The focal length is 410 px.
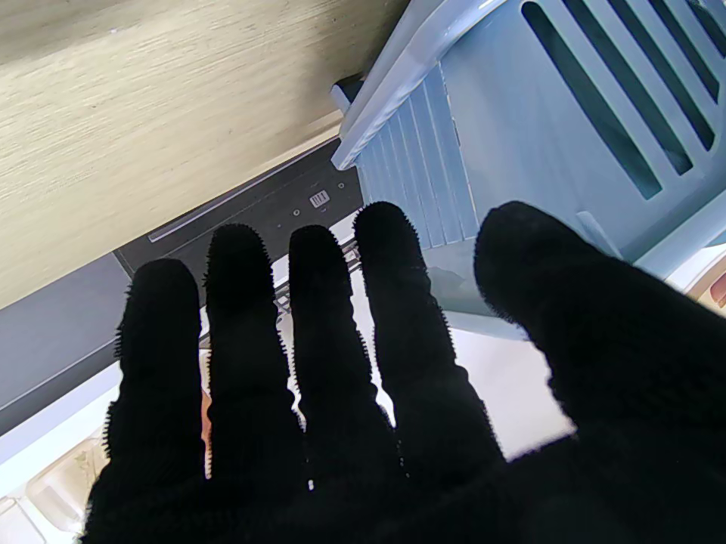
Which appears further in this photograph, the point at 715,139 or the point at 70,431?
the point at 70,431

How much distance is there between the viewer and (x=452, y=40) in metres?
0.186

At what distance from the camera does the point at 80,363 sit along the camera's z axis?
0.455 meters

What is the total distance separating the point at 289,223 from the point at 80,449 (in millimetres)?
366

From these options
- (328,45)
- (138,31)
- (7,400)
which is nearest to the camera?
(138,31)

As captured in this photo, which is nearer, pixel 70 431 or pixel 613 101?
pixel 613 101

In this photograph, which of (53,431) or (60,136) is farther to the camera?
(53,431)

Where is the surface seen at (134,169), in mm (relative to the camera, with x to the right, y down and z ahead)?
(-167, -75, 288)

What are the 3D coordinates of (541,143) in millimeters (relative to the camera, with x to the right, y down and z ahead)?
(77, -56, 185)

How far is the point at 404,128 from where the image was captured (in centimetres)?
27.3

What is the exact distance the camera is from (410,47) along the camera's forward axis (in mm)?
197

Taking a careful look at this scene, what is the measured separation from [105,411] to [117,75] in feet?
1.389

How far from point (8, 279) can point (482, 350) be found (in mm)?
616

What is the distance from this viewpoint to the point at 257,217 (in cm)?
53.6

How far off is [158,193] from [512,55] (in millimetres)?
309

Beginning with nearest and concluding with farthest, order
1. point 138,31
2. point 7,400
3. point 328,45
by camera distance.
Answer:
point 138,31 < point 328,45 < point 7,400

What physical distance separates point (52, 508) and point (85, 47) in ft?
1.604

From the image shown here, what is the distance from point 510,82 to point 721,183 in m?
0.096

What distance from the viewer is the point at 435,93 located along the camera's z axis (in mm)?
228

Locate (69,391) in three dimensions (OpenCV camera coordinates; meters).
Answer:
(-0.334, 0.137, 0.444)

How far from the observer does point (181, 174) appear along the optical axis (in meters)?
0.348

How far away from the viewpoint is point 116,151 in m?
0.248

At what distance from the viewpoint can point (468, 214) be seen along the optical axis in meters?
0.225
